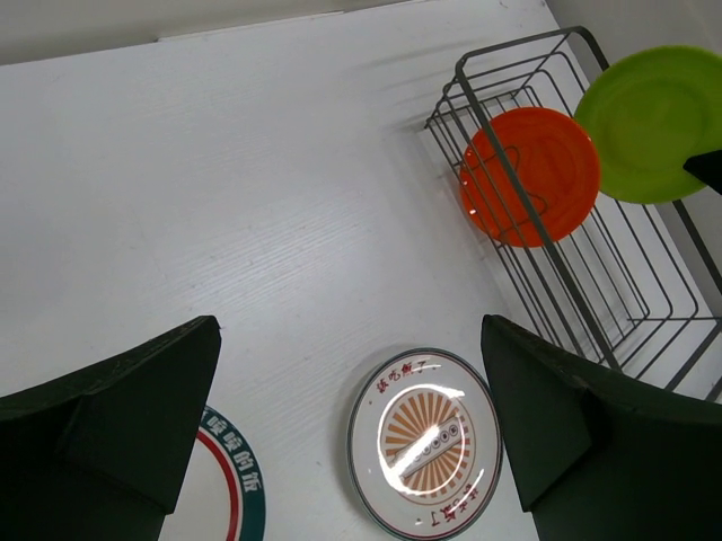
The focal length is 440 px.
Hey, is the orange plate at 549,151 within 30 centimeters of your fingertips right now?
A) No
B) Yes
A) No
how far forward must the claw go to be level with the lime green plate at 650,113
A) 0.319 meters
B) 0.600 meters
A) 0.319 meters
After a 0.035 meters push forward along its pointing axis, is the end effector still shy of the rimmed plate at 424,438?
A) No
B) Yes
B) Yes
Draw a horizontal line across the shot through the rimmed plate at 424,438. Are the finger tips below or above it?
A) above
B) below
A) above
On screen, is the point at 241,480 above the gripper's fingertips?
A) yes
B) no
B) no
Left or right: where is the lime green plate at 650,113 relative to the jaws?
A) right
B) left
A) right
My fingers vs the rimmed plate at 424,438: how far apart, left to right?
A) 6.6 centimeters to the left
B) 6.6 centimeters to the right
B) 6.6 centimeters to the right
